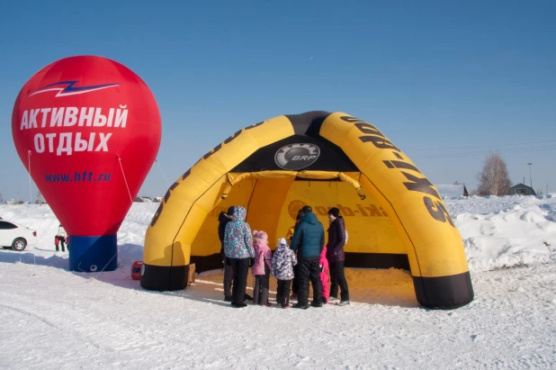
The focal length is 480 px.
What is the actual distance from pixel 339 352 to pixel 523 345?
6.07ft

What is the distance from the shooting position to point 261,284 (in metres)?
6.97

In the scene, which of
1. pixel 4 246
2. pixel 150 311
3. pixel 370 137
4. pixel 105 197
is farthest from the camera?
pixel 4 246

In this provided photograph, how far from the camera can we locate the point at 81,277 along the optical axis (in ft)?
31.2

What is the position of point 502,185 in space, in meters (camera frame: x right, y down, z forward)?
(23.29, 0.09, 50.06)

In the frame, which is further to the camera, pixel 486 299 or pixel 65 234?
pixel 65 234

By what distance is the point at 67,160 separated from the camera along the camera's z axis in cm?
993

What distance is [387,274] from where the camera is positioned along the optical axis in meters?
9.75

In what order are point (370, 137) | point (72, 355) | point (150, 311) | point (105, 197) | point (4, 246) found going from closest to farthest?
point (72, 355)
point (150, 311)
point (370, 137)
point (105, 197)
point (4, 246)

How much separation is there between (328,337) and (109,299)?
12.2 feet

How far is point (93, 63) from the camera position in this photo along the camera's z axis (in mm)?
10469

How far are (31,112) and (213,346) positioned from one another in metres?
7.57

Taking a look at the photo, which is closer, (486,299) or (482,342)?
(482,342)

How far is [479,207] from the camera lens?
822 inches

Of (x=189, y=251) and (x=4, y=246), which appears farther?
(x=4, y=246)

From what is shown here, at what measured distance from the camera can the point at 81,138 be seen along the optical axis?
9.83 meters

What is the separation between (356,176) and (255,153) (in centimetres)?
187

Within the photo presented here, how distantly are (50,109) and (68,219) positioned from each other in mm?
2351

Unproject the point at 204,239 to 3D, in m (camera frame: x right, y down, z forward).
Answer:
(-1.55, 1.16, 10.22)

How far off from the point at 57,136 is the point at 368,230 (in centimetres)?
675

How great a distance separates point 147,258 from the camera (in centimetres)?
812

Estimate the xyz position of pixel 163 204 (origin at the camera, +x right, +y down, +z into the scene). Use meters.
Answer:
(-2.00, 0.34, 8.41)

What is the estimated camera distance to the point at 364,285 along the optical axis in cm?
876
